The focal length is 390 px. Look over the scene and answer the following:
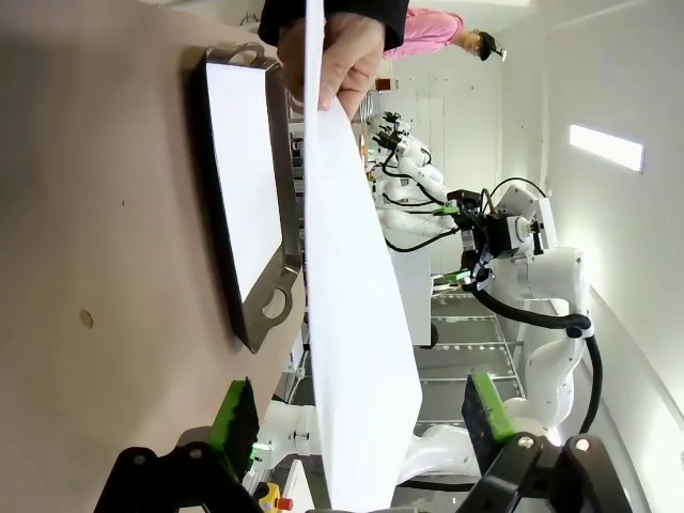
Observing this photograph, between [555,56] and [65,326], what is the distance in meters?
3.913

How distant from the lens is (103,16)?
217 millimetres

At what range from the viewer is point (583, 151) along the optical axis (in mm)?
2688

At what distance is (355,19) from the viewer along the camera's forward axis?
232 millimetres

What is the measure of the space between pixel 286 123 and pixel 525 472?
2.088 feet

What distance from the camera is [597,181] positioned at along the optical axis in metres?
2.525

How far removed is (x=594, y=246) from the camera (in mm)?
2647

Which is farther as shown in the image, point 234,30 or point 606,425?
point 606,425

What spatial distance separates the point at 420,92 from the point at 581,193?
2.644 m

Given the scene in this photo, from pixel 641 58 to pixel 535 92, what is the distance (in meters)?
1.819

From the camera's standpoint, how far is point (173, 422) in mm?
338

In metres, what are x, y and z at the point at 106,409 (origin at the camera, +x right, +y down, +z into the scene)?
(-0.182, 0.115, 0.245)

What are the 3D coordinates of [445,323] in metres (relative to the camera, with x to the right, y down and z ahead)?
(1.434, 0.854, 5.162)

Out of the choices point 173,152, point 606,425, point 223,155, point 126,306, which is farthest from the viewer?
point 606,425

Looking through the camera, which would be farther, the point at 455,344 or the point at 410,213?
the point at 455,344

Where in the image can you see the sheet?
(358, 322)

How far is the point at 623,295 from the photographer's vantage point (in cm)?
225.9

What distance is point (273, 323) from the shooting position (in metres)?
0.572
